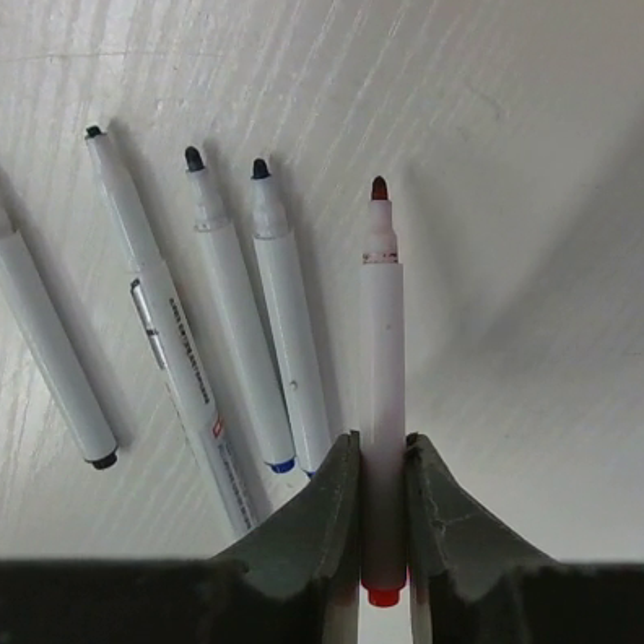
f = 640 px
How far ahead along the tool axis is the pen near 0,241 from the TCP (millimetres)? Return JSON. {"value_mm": 34}
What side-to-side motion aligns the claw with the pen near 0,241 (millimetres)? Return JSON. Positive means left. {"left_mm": 88}
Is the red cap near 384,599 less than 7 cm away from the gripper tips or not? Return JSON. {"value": true}
